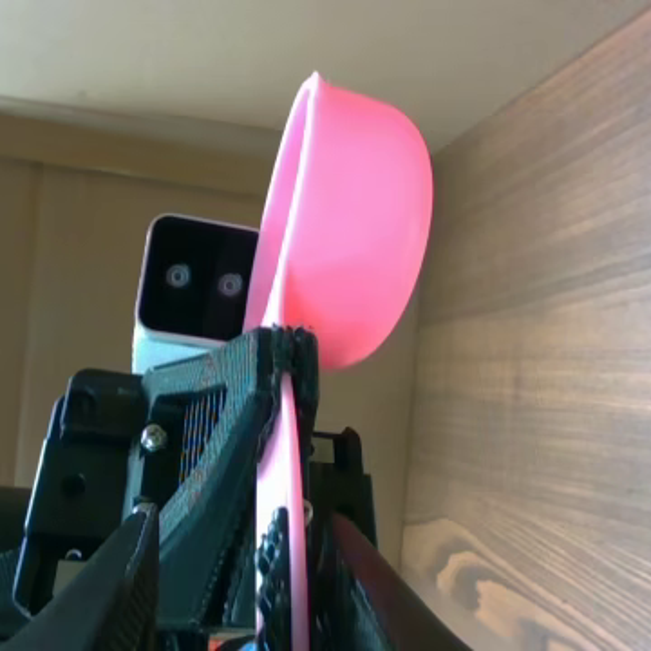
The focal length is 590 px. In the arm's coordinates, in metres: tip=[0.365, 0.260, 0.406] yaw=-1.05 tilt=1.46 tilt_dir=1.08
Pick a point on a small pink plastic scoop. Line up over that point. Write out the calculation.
Small pink plastic scoop: at (348, 199)
Where the gripper would land: (257, 541)
Gap right in the image ≈ 0.015 m
Gap up in the image ≈ 0.065 m
Image right, in the arm's axes = (cos(yaw), sin(yaw)) = (cos(-1.05), sin(-1.05)) = (0.498, -0.867)
Image up, in the arm's axes = (-sin(yaw), cos(yaw)) = (0.867, 0.498)
Move = gap right × image right + gap up × image up = 0.015 × (0.498, -0.867) + 0.065 × (0.867, 0.498) = (0.064, 0.019) m
New position = tip + move = (0.365, 0.260) + (0.064, 0.019) = (0.429, 0.279) m
Distance to move = √(0.064² + 0.019²) = 0.067 m
Already lined up (within 0.02 m)? 0.067 ≥ 0.02, so no
